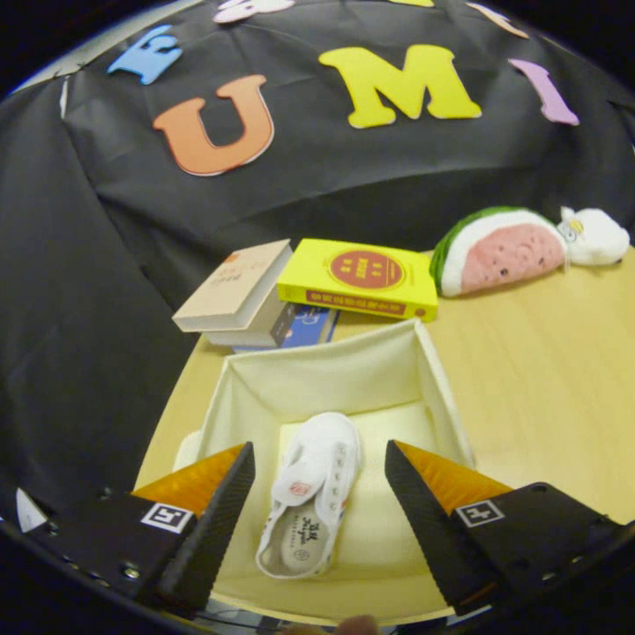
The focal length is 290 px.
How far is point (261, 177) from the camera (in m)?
0.609
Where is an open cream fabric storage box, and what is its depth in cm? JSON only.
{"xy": [436, 379], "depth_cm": 19.6}
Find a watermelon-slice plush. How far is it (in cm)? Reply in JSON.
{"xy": [496, 250], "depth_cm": 40.5}
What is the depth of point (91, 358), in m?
0.578
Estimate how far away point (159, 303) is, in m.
0.815
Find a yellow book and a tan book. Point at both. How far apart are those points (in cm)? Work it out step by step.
Yellow book: at (359, 277), depth ~ 46.7 cm
Tan book: at (232, 283), depth ~ 51.0 cm
Offset across the image ~ 23.1 cm
Depth offset = 51.0 - 46.7 = 4.3 cm
Distance = sqrt(offset across the image**2 + depth offset**2) = sqrt(23.1**2 + 4.3**2) = 23.5 cm
